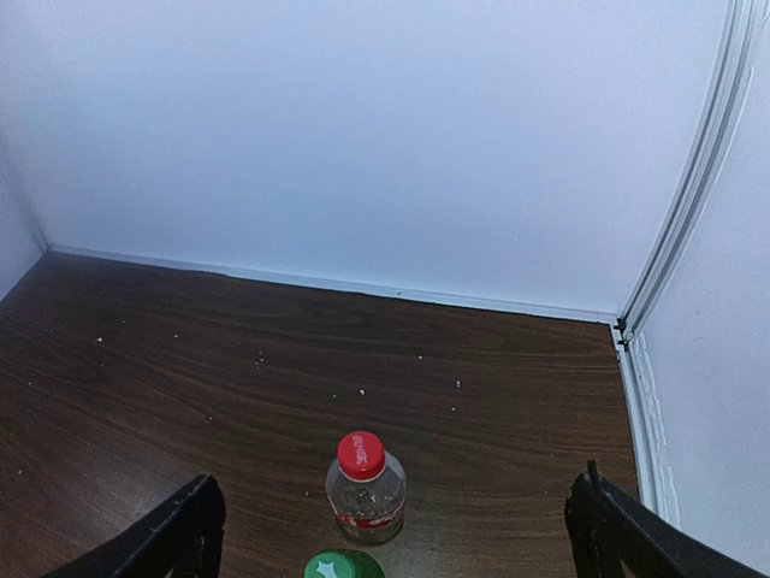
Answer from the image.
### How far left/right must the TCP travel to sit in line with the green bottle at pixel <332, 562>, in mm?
34 mm left.

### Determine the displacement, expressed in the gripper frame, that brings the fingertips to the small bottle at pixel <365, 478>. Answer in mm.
It's 19 mm left, 122 mm down and 110 mm forward in the gripper's frame.

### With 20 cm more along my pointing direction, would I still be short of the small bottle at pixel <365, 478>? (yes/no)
no

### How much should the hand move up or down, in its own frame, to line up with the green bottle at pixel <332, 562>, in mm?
The up/down move of the end effector in its own frame that lines it up with the green bottle at pixel <332, 562> is 126 mm down.

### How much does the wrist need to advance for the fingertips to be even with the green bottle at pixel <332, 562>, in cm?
Something like 4.8 cm.

